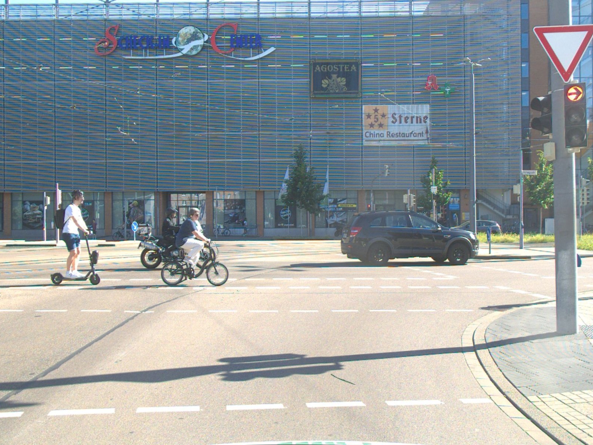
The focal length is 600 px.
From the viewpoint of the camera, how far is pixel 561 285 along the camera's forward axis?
14.0m

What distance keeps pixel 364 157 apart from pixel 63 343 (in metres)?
56.6

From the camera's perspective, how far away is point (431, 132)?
62491 millimetres

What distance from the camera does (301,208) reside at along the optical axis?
54.5 meters

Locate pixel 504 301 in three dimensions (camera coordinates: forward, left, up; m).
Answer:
(11.51, -4.00, -1.44)

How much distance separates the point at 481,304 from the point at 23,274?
11.6 m

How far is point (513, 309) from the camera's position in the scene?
34.4ft

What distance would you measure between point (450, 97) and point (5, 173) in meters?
47.4

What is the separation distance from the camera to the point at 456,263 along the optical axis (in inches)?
788

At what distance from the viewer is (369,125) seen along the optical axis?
6237 cm

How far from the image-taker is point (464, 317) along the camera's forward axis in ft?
31.6

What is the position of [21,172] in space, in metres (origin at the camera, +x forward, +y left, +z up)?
(62.80, 28.98, 5.04)

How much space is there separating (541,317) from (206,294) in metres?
6.21

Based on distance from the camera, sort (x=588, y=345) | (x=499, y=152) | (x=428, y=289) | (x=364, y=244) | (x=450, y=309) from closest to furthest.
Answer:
(x=588, y=345) → (x=450, y=309) → (x=428, y=289) → (x=364, y=244) → (x=499, y=152)

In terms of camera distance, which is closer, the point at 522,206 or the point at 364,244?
the point at 364,244

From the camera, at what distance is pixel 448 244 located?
64.8 ft

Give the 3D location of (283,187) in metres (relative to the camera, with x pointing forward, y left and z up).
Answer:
(60.27, 1.34, 3.37)

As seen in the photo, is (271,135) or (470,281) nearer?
(470,281)

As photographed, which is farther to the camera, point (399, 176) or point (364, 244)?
point (399, 176)

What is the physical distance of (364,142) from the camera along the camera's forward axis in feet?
205

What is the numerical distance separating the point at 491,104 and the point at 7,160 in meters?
51.1

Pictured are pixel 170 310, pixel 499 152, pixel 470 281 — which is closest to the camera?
pixel 170 310

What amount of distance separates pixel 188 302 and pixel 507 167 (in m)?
57.1
